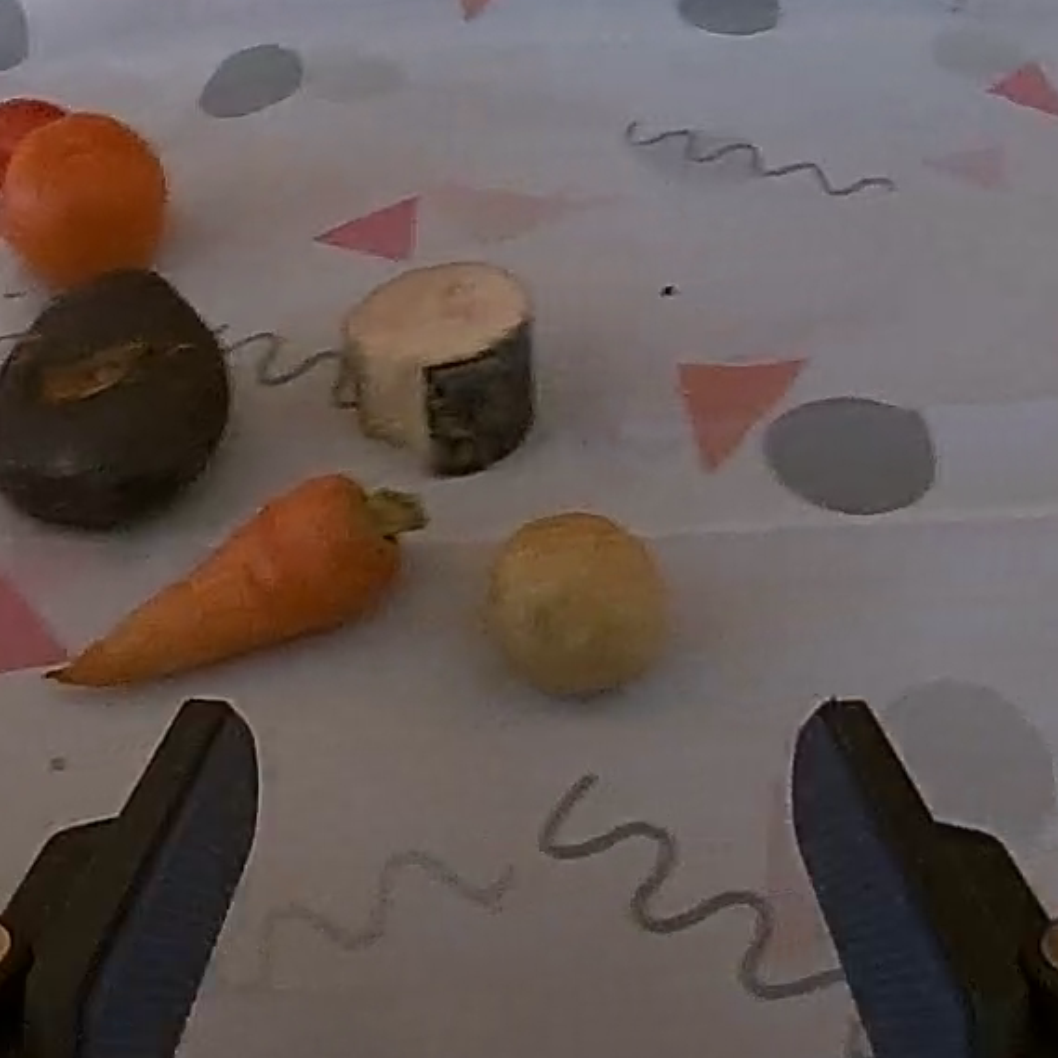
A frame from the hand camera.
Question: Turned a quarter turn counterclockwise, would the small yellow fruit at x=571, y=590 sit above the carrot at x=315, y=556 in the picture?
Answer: Yes.

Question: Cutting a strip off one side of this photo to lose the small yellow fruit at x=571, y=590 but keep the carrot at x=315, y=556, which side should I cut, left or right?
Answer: Right.

